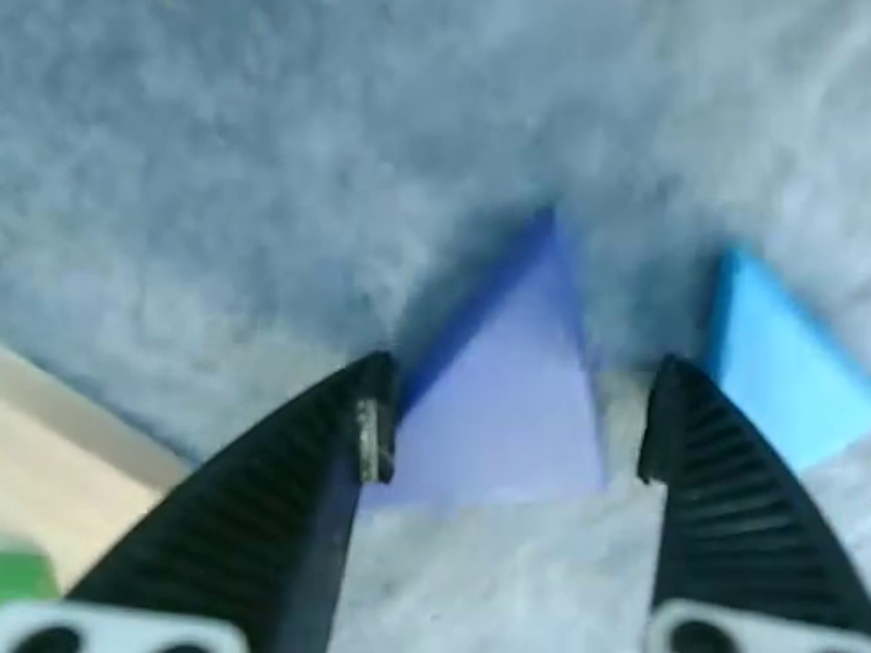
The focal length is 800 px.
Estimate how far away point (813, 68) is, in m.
0.102
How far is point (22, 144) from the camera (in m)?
0.111
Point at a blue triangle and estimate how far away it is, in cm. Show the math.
Position in the image: (774, 361)
Opposite edges: (715, 301), (850, 443)
Size in the image = √((850 − 715)² + (443 − 301)²) = 196 px
Actual size ≈ 2.9 cm
Distance from the camera = focal length × actual size ÷ size in the image = 800 × 2.9 ÷ 196 = 11.8 cm
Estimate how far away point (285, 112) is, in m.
0.107
